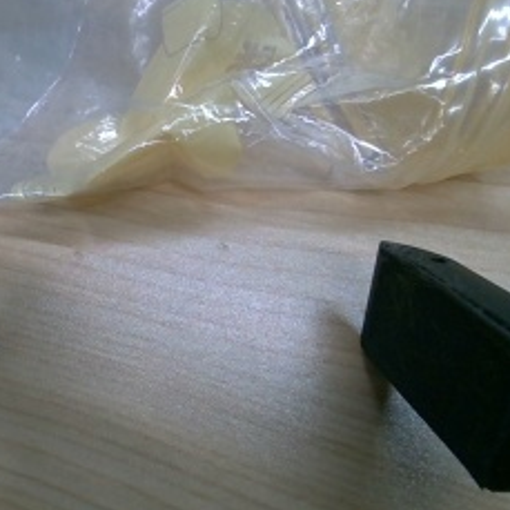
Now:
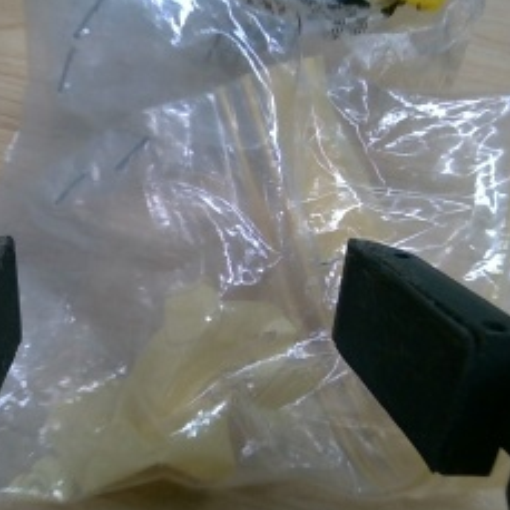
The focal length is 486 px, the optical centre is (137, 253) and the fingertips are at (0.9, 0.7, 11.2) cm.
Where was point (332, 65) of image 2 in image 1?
out of view
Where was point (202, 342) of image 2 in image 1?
[203, 45]
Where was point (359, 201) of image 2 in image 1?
out of view
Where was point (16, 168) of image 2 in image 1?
out of view
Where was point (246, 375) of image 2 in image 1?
[249, 82]
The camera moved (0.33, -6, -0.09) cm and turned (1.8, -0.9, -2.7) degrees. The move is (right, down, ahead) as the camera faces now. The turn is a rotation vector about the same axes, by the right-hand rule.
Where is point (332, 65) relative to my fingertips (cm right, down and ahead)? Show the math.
In image 1: out of view, so can't triangulate
Depth by eye ≈ 17.6 cm
Right of the camera = (x - centre x) * depth / focal length = (332 - 137) * 17.6 / 486 = 7.1 cm
Down from the camera = (y - centre y) * depth / focal length = (65 - 253) * 17.6 / 486 = -6.8 cm
From the fingertips = (right, down, depth) - fingertips = (7.1, -6.8, 17.6) - (0.9, 0.7, 11.2) = (6.2, -7.5, 6.4) cm
Between the fingers? no
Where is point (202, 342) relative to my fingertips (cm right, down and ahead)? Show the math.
In image 1: (203, 45)
Lens distortion: small
Without the rotation = (203, 45) rotated by (-1.8, 0.9, 2.7) degrees = (219, 66)
Disparity in y = 66 - 342 = -276 px
Pixels from centre = 66 - 253 = -187 px
Depth = (focal length * move down - pixels from centre * move ahead) / disparity = (486 * (-6) - (-187) * (-0.09)) / (-276) = (-2916 - 16.83) / (-276) = -2932.83 / (-276) = 10.6 cm
Right of the camera = (x - centre x) * depth / focal length = (202 - 137) * 10.6 / 486 = 1.4 cm
Down from the camera = (y - centre y) * depth / focal length = (342 - 253) * 10.6 / 486 = 1.9 cm
From the fingertips = (right, down, depth) - fingertips = (1.4, 1.9, 10.6) - (0.9, 0.7, 11.2) = (0.5, 1.2, -0.6) cm
Between the fingers? maybe
